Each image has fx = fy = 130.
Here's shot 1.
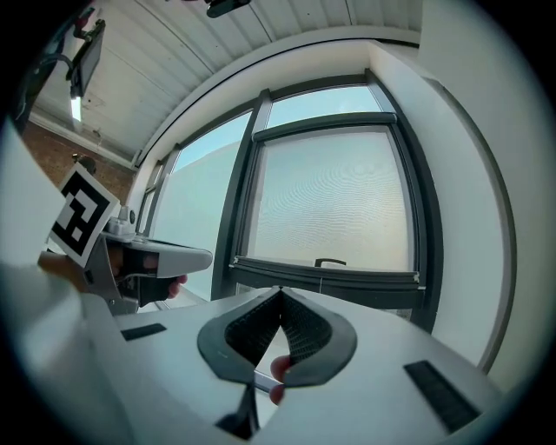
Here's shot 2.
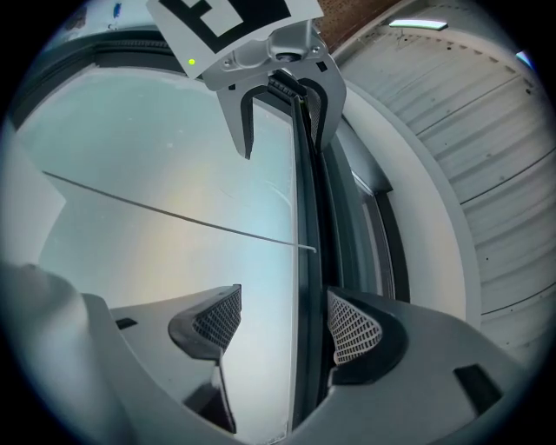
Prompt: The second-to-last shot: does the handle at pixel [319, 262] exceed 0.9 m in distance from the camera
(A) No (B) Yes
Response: A

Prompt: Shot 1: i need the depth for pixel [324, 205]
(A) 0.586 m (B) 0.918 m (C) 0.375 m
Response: A

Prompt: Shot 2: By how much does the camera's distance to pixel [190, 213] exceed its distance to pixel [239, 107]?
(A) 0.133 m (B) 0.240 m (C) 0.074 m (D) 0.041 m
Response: D

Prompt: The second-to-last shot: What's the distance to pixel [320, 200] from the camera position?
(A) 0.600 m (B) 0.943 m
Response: A

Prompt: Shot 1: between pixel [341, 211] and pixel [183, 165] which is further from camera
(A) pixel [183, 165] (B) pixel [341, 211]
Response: A

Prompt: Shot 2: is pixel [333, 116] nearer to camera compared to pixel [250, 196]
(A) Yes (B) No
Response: A

